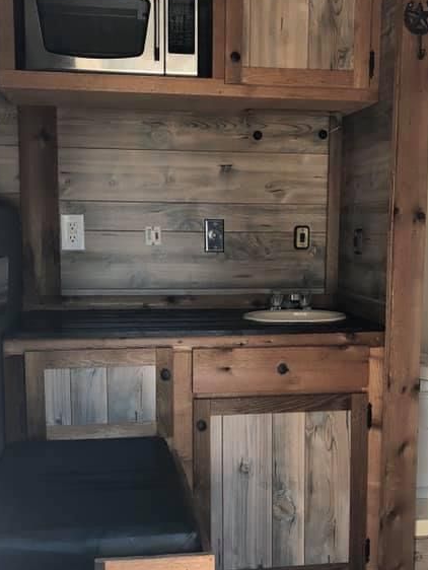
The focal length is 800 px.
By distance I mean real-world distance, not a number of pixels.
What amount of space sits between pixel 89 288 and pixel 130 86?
0.82m

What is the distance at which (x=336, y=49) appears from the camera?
2630 millimetres

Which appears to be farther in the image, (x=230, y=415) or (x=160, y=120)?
(x=160, y=120)

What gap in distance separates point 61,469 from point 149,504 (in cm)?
37

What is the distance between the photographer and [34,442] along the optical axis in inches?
94.4

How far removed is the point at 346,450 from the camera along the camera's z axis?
261cm

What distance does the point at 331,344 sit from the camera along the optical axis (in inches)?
101

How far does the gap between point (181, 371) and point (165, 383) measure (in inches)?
2.4

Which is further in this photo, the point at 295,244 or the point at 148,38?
the point at 295,244

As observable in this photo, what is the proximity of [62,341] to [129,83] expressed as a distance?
2.74ft

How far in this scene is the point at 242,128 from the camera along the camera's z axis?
3.11 metres

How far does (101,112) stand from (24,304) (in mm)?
765

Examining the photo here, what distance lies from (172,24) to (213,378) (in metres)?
1.12

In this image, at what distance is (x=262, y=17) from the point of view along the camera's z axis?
2.59 metres

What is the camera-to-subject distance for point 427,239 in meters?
3.08

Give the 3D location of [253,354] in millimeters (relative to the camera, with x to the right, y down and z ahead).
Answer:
(125, 223, 2548)

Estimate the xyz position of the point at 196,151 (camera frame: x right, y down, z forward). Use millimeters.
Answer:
(-66, -503, 3085)

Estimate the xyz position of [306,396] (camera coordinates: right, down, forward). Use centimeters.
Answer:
(30, 36, 258)

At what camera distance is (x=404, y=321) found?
252cm

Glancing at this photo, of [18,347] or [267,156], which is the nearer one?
[18,347]

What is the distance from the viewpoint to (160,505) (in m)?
1.88
